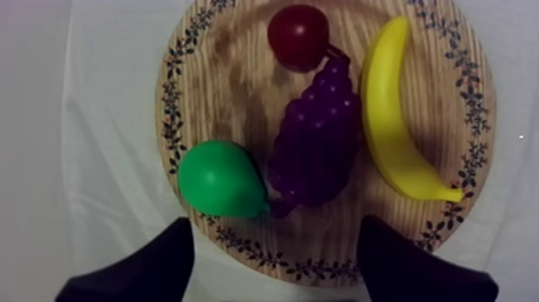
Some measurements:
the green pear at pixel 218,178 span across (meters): 0.075
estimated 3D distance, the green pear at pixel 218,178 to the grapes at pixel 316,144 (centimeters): 8.5
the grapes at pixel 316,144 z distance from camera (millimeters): 228
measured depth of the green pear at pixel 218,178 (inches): 9.9
